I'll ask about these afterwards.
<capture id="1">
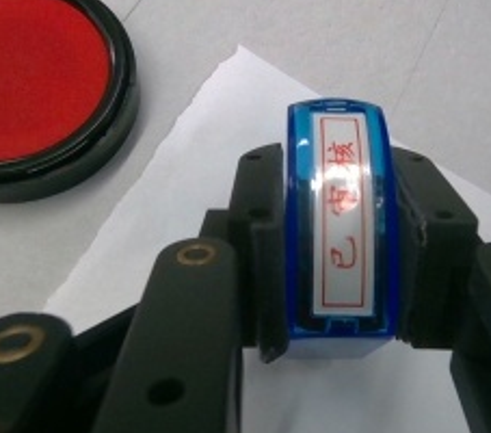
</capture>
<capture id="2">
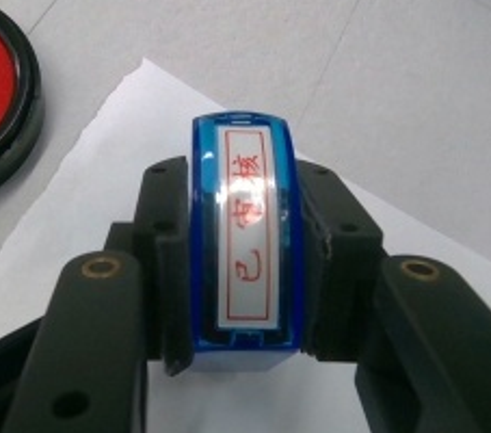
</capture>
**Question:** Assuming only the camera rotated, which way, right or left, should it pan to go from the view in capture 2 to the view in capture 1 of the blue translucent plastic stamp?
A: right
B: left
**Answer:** B

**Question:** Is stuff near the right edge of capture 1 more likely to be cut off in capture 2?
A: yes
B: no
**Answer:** B

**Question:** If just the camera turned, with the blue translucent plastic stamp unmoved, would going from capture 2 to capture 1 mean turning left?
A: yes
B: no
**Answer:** A

